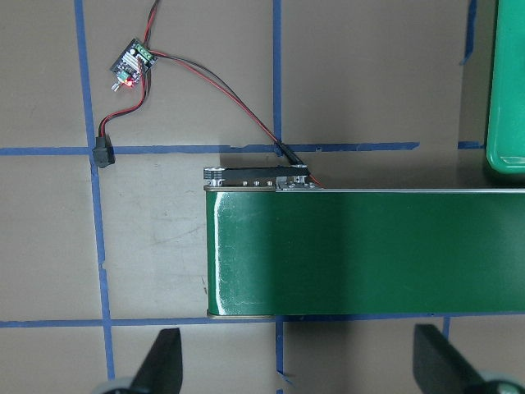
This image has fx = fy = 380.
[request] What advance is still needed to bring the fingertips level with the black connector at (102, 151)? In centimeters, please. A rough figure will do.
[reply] 32 cm
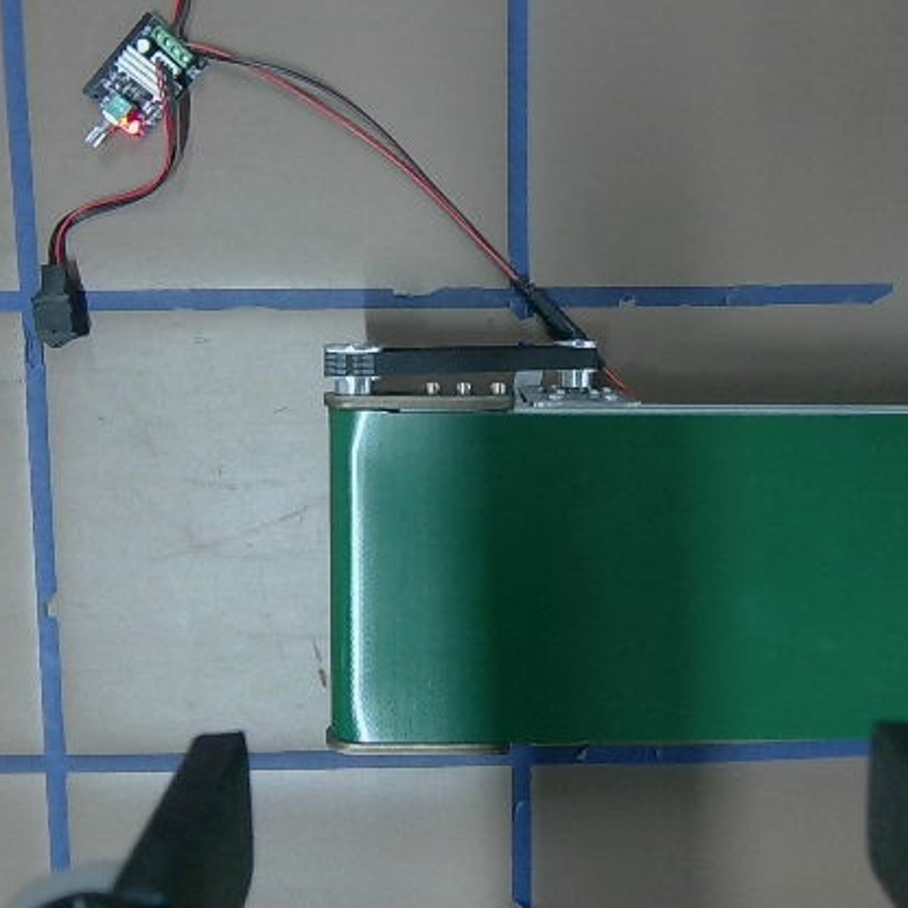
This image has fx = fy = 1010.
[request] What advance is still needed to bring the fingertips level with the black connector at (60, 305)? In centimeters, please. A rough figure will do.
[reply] 33 cm
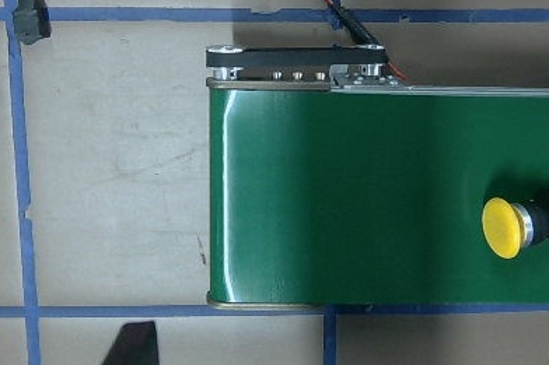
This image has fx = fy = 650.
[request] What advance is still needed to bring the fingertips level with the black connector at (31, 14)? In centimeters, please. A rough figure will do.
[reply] 31 cm
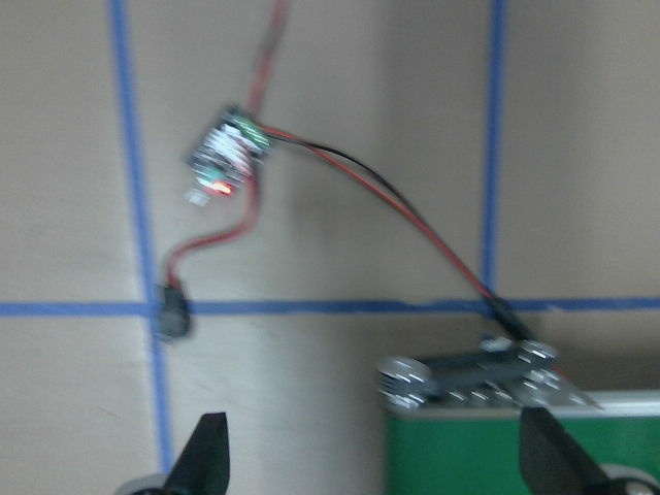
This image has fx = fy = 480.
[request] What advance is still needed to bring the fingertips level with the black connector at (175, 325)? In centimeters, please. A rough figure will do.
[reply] 16 cm
